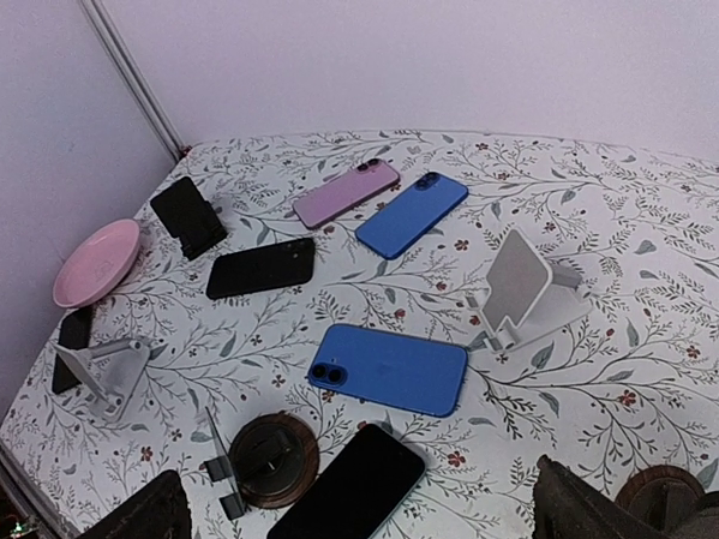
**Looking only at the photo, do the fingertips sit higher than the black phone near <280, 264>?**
No.

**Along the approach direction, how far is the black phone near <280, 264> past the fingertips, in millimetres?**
Looks like 400 millimetres.

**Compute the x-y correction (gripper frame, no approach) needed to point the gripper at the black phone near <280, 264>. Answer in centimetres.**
The gripper should go 9 centimetres left and 10 centimetres down.

